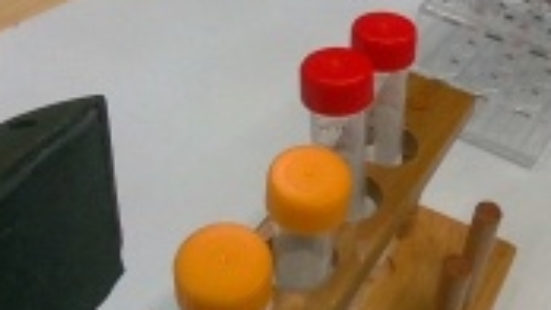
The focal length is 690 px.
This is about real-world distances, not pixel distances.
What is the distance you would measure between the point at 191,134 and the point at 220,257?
228 millimetres

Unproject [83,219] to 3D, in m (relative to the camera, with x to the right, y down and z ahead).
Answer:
(-0.022, 0.007, 0.085)

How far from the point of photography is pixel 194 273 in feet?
0.492

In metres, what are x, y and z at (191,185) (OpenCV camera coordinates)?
(-0.039, 0.014, 0.347)

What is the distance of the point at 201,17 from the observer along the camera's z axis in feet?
1.517

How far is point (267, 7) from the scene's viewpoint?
47.1cm

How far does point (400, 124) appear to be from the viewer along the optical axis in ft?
0.753

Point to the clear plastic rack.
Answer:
(536, 20)

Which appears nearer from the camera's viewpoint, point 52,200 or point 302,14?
point 52,200

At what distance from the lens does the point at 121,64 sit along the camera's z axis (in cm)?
42.1

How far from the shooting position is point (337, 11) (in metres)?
0.470

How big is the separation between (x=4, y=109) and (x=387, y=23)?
0.824 feet

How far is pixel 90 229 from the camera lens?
0.086 meters

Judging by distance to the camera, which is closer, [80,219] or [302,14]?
[80,219]

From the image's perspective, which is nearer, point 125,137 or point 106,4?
point 125,137

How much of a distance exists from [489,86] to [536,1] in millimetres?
53

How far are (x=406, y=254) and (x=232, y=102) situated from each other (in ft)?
0.484

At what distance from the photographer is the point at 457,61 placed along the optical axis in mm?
368
